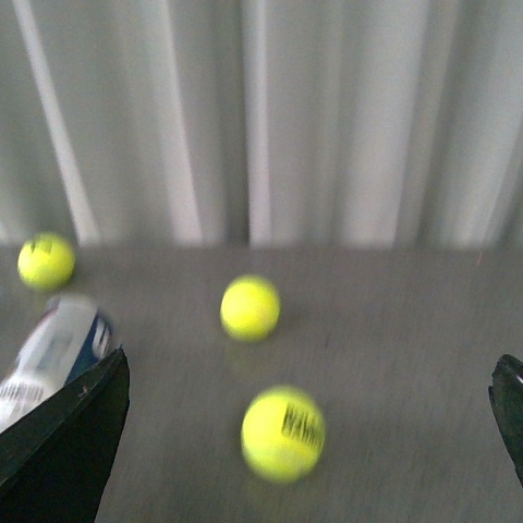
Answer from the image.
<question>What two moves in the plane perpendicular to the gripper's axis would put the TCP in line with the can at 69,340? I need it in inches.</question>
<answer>Shift 7.7 inches left and 7.7 inches down.</answer>
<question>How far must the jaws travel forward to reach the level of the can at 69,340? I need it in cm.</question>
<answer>24.3 centimeters.</answer>
